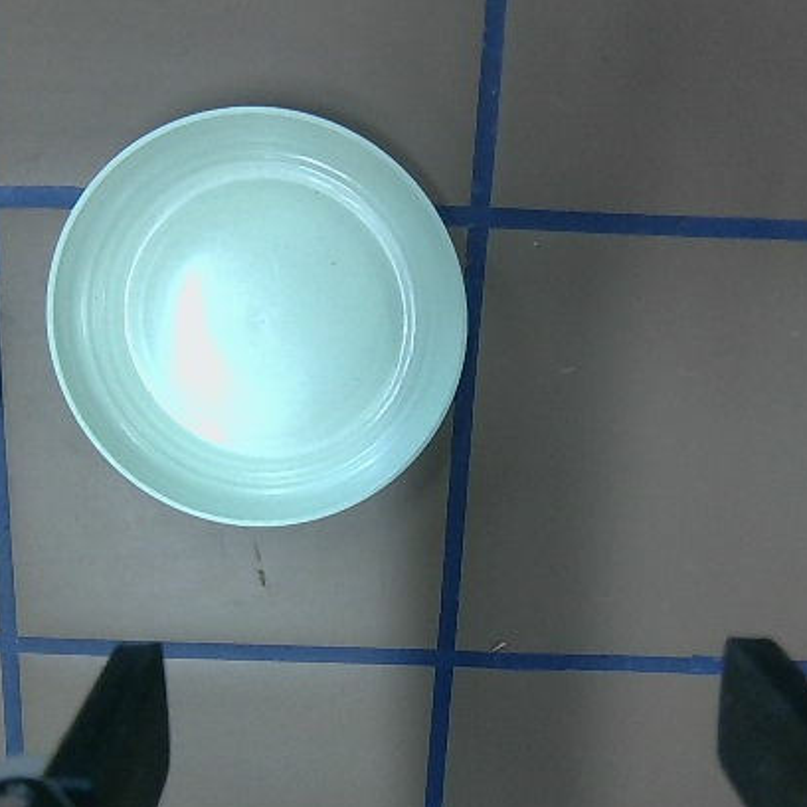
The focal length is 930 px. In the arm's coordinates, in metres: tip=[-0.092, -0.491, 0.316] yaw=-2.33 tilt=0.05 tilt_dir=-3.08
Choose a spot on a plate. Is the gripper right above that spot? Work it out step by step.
Plate: pixel (256, 317)
Where the gripper would land: (390, 368)
Error right in the image ~ -0.066 m
Error up in the image ~ 0.026 m
Image right, in the arm's axes = (cos(yaw), sin(yaw)) = (cos(-2.33), sin(-2.33)) = (-0.688, -0.725)
Image up, in the arm's axes = (-sin(yaw), cos(yaw)) = (0.725, -0.688)
Move = error right * image right + error up * image up = -0.066 * (-0.688, -0.725) + 0.026 * (0.725, -0.688) = (0.064, 0.030) m
New position = tip + move = (-0.092, -0.491) + (0.064, 0.030) = (-0.028, -0.461) m
Distance to move = sqrt(0.064**2 + 0.030**2) = 0.071 m
Lined up (within 0.02 m)? 0.071 >= 0.02, so no
